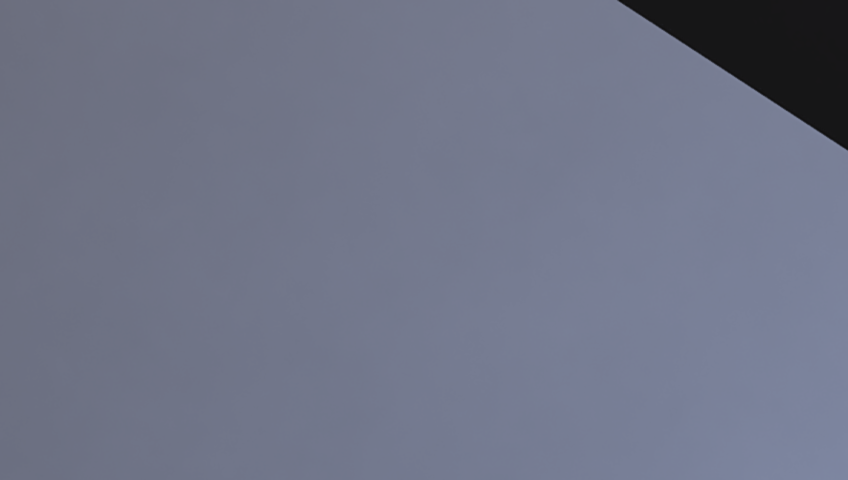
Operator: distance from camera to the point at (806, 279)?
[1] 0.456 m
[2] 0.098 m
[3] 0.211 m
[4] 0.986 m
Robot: 4
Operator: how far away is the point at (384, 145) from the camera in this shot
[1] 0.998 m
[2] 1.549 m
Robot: 1
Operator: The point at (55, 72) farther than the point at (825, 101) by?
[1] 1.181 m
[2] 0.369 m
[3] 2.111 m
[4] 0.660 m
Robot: 4
